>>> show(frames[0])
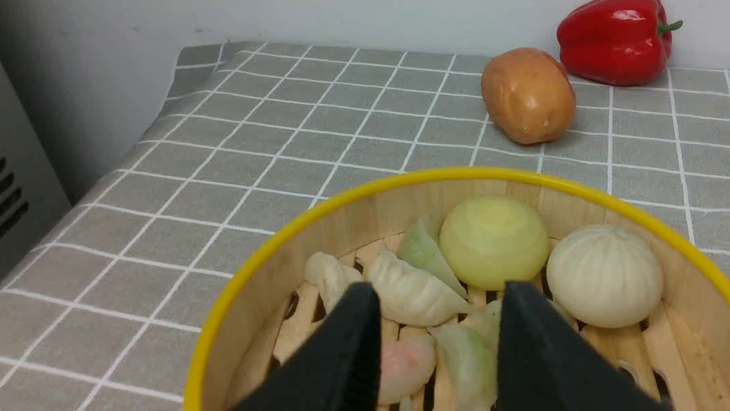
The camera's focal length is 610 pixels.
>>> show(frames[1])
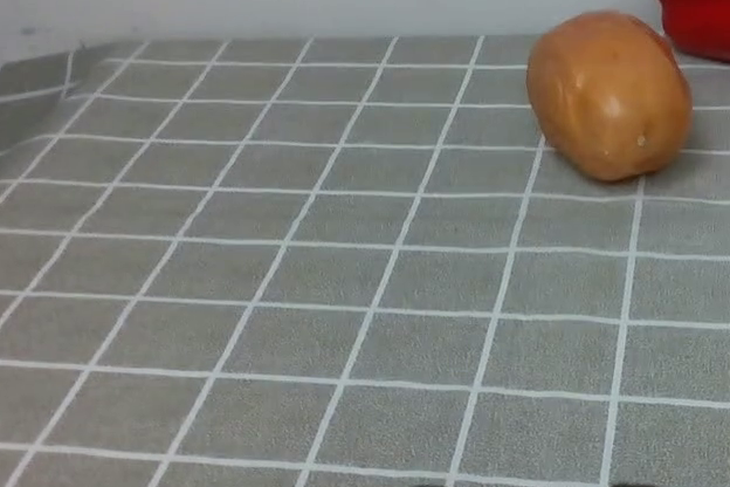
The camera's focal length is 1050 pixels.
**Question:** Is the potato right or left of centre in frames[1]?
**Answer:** right

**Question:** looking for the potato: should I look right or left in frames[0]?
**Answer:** right

